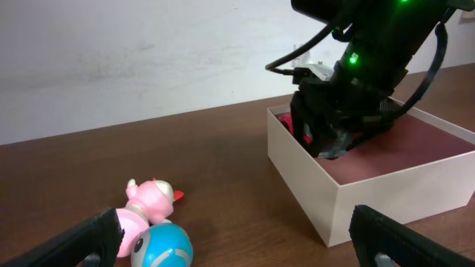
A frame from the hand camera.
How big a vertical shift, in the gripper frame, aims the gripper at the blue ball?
4.7 inches down
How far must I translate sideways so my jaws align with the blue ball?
2.7 inches left
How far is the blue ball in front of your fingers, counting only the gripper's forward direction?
3.2 inches
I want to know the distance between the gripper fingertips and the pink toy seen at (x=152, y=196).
9.4 inches
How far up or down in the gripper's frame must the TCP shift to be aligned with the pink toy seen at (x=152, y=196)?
5.2 inches down
